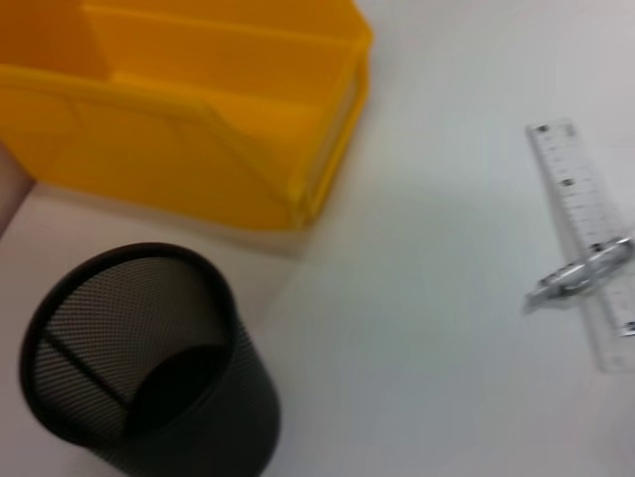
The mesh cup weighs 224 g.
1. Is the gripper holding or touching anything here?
No gripper is visible in the photo, and nothing in view appears to be held.
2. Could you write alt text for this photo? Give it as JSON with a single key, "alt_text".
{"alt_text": "A slightly blurry view of a white surface with an open plastic bin, a round mesh cup, and a pen lying across a ruler."}
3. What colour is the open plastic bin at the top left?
Yellow-orange
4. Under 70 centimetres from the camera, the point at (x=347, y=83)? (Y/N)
Y.
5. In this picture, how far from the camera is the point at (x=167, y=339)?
31.4 centimetres.
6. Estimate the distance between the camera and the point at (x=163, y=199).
37.8 centimetres.
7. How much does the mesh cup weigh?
224 g
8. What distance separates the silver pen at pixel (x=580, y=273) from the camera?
32.4 centimetres.
